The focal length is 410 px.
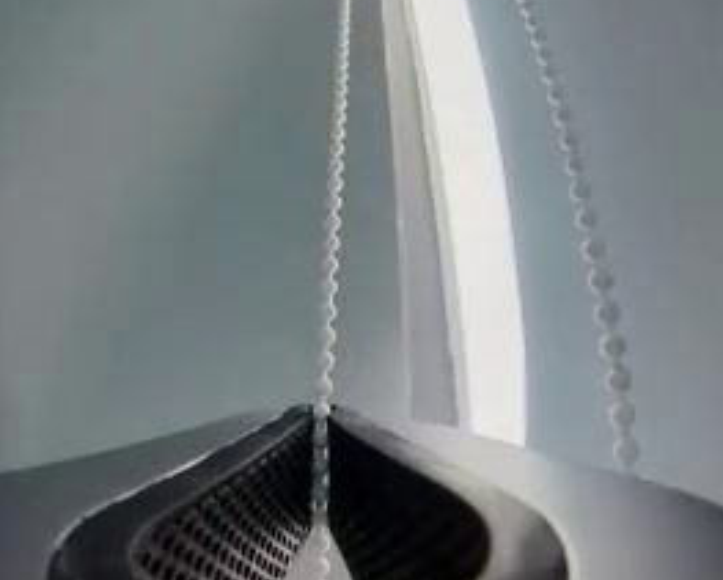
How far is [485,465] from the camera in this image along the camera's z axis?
0.08 meters

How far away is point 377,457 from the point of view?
0.09 m

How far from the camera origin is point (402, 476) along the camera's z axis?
0.279 feet

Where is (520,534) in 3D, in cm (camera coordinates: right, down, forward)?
(2.6, 4.0, 6.4)

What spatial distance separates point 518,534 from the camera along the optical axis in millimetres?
64

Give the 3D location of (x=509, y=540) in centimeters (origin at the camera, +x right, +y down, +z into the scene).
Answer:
(2.4, 4.1, 6.3)

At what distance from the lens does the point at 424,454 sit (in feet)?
0.29

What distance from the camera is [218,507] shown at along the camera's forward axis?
0.08 m

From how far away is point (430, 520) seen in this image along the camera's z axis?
0.262 feet

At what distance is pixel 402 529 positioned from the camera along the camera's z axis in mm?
86

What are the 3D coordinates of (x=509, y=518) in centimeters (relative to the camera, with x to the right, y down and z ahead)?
(2.5, 4.0, 6.8)

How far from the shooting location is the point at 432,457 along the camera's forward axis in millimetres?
86
